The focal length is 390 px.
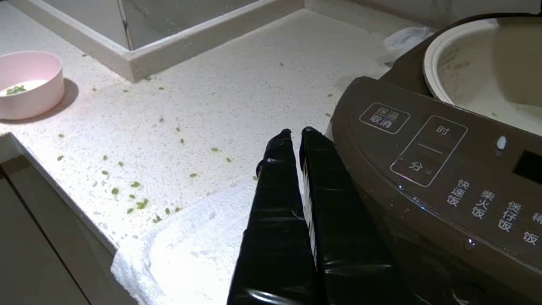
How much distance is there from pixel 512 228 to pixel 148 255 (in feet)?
0.98

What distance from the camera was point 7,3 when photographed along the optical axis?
804mm

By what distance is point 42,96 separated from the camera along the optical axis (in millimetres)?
500

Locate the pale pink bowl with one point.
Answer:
[14,85]

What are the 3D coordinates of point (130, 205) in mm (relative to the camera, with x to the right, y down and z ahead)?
(-149, 57, 403)

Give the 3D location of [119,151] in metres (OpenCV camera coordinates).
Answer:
(-0.187, -0.001, 0.468)

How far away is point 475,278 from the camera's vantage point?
143mm

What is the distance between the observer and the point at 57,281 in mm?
688

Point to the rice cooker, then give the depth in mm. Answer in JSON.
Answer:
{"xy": [492, 193], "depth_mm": 156}

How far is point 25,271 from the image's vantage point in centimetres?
62.7

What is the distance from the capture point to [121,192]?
418 millimetres

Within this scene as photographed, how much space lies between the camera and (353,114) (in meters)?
0.21

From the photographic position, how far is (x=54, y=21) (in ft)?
2.25

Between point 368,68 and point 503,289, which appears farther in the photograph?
point 368,68

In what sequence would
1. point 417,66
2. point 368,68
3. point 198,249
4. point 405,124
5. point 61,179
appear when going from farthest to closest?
point 368,68, point 61,179, point 198,249, point 417,66, point 405,124

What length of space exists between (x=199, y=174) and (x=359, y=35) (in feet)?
1.44

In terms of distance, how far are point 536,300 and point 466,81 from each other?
284 millimetres

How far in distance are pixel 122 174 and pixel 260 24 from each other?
0.43m

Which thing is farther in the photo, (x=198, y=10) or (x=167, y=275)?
(x=198, y=10)
